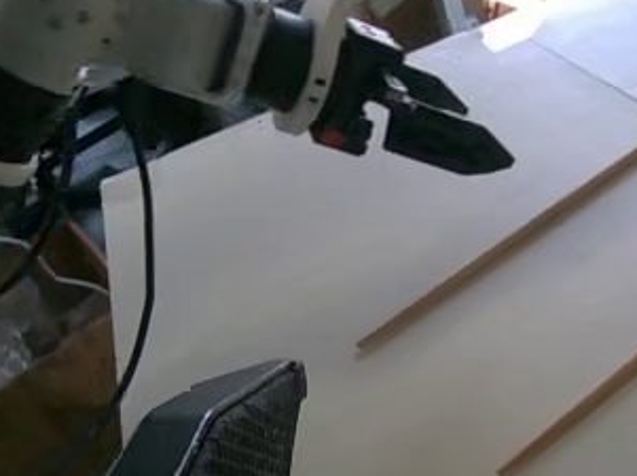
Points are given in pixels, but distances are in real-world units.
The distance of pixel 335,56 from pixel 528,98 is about 27.8 centimetres.
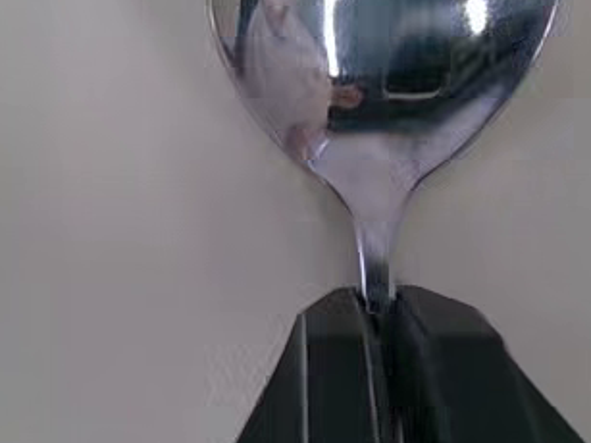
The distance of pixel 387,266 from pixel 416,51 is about 2.9 centimetres.
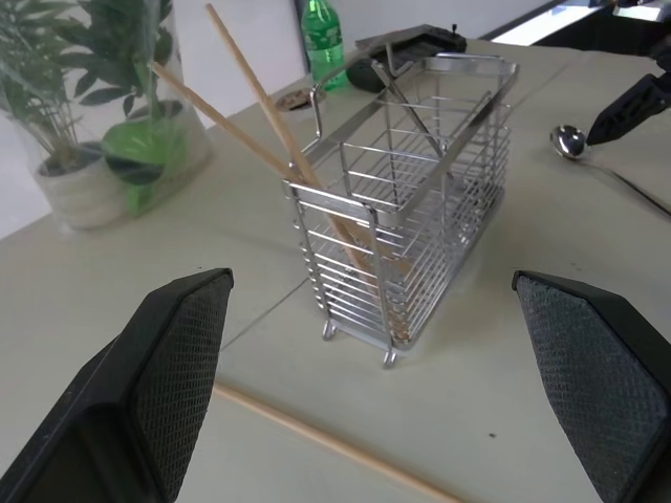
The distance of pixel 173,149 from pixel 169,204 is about 6.9 centimetres.
